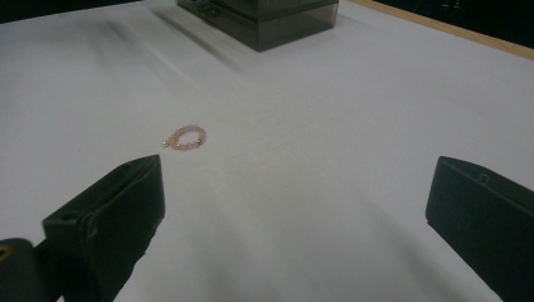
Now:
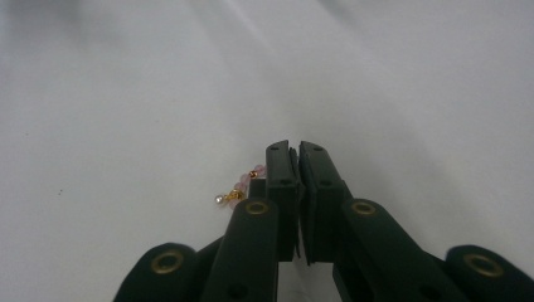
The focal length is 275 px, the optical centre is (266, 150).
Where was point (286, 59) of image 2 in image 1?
[206, 89]
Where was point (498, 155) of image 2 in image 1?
[313, 112]
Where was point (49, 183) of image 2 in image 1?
[71, 150]
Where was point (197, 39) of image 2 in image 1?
[156, 86]
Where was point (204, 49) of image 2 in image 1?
[161, 89]
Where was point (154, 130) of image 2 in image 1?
[132, 123]
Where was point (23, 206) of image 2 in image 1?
[56, 160]
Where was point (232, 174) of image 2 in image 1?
[175, 134]
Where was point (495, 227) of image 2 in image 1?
[309, 137]
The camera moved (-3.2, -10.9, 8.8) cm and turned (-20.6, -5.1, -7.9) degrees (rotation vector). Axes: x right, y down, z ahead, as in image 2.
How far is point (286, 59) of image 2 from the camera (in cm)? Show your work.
Same point in image 1: (206, 89)
Lens distortion: small
Corrected for the turn = (206, 89) rotated by (20.6, 5.1, 7.9) degrees = (241, -35)
Parallax in y = -35 - 59 = -94 px
Pixels from centre = -35 - 150 = -185 px
Depth = (focal length * move down - pixels from centre * move ahead) / parallax = (275 * (-10.9) - (-185) * 8.8) / (-94) = (-2997.5 - (-1628)) / (-94) = -1369.5 / (-94) = 14.6 cm
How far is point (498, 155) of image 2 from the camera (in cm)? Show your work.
Same point in image 1: (313, 112)
Lens distortion: small
Corrected for the turn = (313, 112) rotated by (20.6, 5.1, 7.9) degrees = (359, 9)
Parallax in y = 9 - 155 = -146 px
Pixels from centre = 9 - 150 = -141 px
Depth = (focal length * move down - pixels from centre * move ahead) / parallax = (275 * (-10.9) - (-141) * 8.8) / (-146) = (-2997.5 - (-1240.8)) / (-146) = -1756.7 / (-146) = 12.0 cm
